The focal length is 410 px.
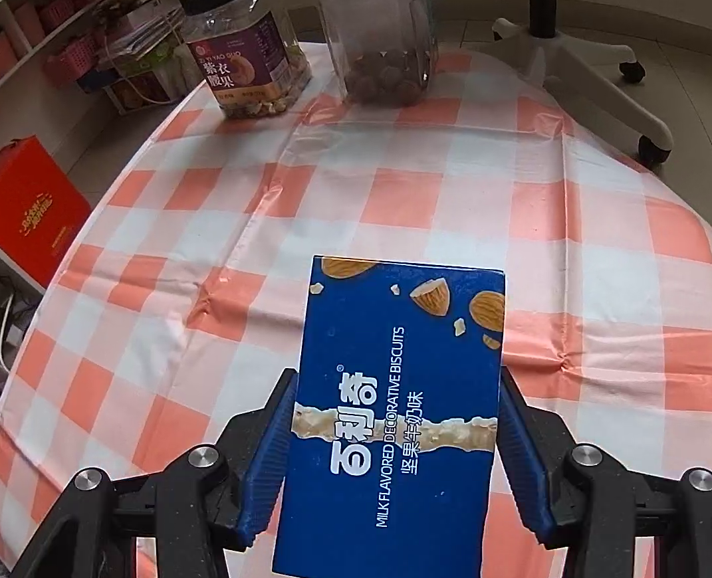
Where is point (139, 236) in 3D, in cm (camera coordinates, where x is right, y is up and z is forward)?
(-22.2, 5.1, 37.4)

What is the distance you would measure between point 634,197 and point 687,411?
16.8 centimetres

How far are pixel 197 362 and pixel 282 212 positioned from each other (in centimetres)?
13.9

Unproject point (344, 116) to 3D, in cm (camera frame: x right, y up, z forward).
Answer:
(-1.4, 17.1, 38.3)

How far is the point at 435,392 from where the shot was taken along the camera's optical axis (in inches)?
3.95

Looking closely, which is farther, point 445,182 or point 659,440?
point 445,182

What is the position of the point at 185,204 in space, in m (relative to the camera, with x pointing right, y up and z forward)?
(-0.172, 0.083, 0.380)

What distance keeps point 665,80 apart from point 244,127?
0.98 meters

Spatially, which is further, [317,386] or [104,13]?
[104,13]

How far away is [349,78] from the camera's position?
1.228 ft

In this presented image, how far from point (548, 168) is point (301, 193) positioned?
20.4 centimetres

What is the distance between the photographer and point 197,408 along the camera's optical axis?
25.9 centimetres

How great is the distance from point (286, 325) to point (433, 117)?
0.23 m

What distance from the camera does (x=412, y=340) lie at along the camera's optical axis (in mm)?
105

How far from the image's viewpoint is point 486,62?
40.1 centimetres

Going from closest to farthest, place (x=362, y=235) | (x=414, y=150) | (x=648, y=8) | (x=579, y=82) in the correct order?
(x=362, y=235) → (x=414, y=150) → (x=579, y=82) → (x=648, y=8)

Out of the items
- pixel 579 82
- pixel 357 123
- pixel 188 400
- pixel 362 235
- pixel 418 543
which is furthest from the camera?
pixel 579 82

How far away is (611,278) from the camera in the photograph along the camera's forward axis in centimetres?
23.0

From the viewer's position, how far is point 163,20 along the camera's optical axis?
0.95 metres

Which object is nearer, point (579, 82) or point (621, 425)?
point (621, 425)

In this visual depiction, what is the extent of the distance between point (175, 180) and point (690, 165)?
849mm

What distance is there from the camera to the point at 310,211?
32.6 cm

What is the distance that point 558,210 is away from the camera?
0.27 meters
